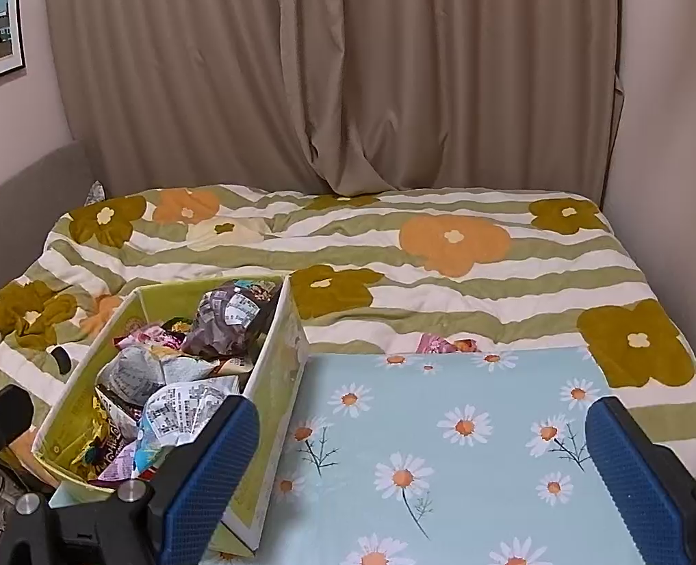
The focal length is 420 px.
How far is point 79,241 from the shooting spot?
117.3cm

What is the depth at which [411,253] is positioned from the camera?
1.08 m

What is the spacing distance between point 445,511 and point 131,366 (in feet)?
1.12

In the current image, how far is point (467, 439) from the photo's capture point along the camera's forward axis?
0.43m

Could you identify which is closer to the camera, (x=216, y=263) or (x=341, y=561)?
(x=341, y=561)

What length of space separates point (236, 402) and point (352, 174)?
1334 millimetres

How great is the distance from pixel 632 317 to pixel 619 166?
2.420ft

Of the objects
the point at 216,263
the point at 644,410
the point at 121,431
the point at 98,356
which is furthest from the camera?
the point at 216,263

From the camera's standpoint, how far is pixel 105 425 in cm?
41.6

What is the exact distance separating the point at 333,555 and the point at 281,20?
53.67 inches

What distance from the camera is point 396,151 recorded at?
4.607ft

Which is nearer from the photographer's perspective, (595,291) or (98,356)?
(98,356)

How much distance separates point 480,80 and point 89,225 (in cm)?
142.0

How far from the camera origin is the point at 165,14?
1204mm

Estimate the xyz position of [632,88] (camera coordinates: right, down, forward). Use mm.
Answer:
(888, -642, 1020)

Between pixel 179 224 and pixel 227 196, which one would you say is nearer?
pixel 179 224

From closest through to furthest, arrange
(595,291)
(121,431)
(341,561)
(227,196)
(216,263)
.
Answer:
(341,561), (121,431), (595,291), (216,263), (227,196)

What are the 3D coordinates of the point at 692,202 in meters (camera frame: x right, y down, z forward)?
(0.852, -0.209, 0.777)

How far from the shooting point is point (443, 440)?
1.429 ft

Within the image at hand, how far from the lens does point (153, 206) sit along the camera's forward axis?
1.35 metres

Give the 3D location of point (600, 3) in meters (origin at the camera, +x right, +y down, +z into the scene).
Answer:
(0.791, -0.949, 0.976)

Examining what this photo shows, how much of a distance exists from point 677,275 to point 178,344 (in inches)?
45.44

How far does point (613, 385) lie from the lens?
636mm
